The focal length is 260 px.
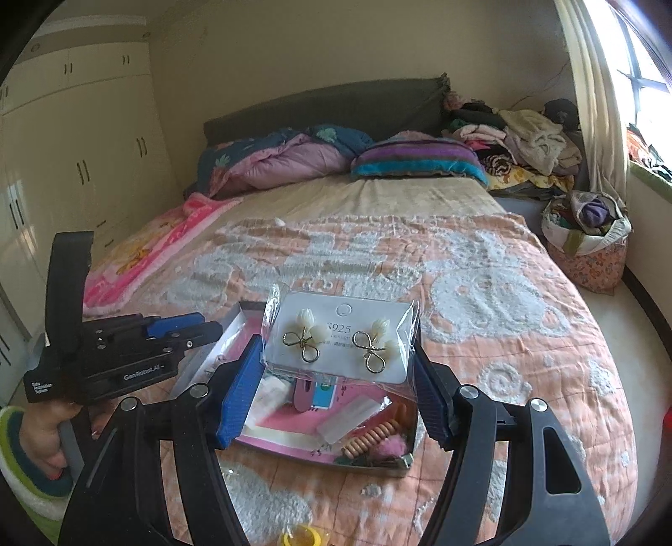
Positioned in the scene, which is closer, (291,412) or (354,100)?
(291,412)

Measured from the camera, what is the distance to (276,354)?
11.3cm

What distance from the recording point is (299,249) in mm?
621

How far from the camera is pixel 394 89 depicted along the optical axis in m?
1.55

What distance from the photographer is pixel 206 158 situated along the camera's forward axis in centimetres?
129.2

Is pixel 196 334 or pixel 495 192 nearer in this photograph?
pixel 196 334

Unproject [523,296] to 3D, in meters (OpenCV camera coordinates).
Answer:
(0.327, 0.036, 0.357)

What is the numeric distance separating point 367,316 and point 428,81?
85.01 inches

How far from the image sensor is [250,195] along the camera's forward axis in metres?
1.32

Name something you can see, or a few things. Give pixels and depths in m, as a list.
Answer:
- pink box (293, 437): 0.245 m
- bed (482, 294): 0.389 m

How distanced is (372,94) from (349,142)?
32.02 inches

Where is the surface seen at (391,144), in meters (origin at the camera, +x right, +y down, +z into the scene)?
(0.275, -0.623, 1.098)

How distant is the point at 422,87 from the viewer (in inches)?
58.66

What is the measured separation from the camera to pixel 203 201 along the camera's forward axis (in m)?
1.23

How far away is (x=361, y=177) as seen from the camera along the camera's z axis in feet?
3.77

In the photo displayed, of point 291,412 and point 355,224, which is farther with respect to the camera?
point 355,224

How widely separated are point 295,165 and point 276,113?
3.258 feet

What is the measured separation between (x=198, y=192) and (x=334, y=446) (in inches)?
59.52
